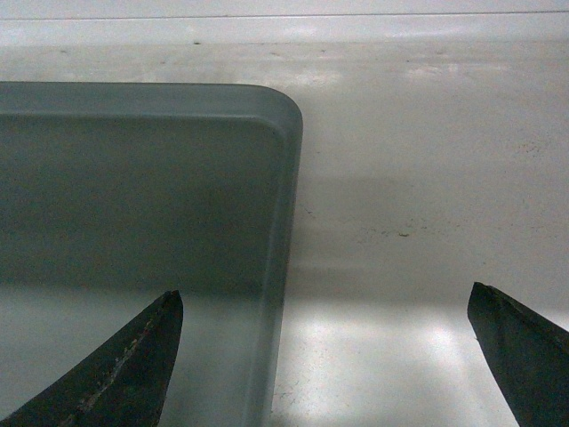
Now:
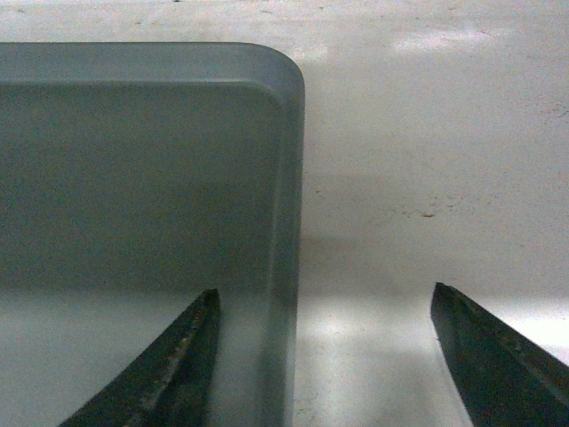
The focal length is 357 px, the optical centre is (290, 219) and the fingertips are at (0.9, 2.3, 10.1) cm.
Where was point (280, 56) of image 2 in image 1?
[282, 96]
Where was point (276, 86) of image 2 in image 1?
[278, 121]
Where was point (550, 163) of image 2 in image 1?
[516, 192]
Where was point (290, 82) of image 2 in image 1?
[290, 118]
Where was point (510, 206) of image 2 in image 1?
[477, 229]
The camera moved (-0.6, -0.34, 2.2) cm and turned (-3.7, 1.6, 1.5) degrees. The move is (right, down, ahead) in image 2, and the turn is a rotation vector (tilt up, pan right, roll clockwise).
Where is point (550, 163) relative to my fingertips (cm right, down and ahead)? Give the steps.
Match in image 1: (516, 192)
Lens distortion: small
Corrected for the turn = (516, 192) rotated by (3.7, -1.6, -1.5) degrees = (503, 164)
Parallax in x = 503 - 550 = -47 px
Pixels from centre = 503 - 290 = 213 px
Depth = (focal length * move right - pixels from centre * move ahead) / parallax = (357 * (-0.6) - 213 * 2.2) / (-47) = (-214.2 - 468.6) / (-47) = -682.8 / (-47) = 14.5 cm
Right of the camera = (x - centre x) * depth / focal length = (550 - 290) * 14.5 / 357 = 10.6 cm
Down from the camera = (y - centre y) * depth / focal length = (163 - 219) * 14.5 / 357 = -2.3 cm
Offset = (right, down, depth) - fingertips = (10.6, -2.3, 14.5) - (0.9, 2.3, 10.1) = (9.7, -4.6, 4.4) cm
If I closed now, would that point be between the fingertips? no
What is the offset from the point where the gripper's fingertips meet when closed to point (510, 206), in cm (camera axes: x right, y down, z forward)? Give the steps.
Match in image 1: (477, 229)
Lens distortion: small
Corrected for the turn = (477, 229) rotated by (3.7, -1.6, -1.5) degrees = (464, 201)
Parallax in x = 464 - 510 = -46 px
Pixels from centre = 464 - 290 = 174 px
Depth = (focal length * move right - pixels from centre * move ahead) / parallax = (357 * (-0.6) - 174 * 2.2) / (-46) = (-214.2 - 382.8) / (-46) = -597 / (-46) = 13.0 cm
Right of the camera = (x - centre x) * depth / focal length = (510 - 290) * 13.0 / 357 = 8.0 cm
Down from the camera = (y - centre y) * depth / focal length = (206 - 219) * 13.0 / 357 = -0.5 cm
Offset = (right, down, depth) - fingertips = (8.0, -0.5, 13.0) - (0.9, 2.3, 10.1) = (7.1, -2.8, 2.9) cm
If I closed now, would that point be between the fingertips? no
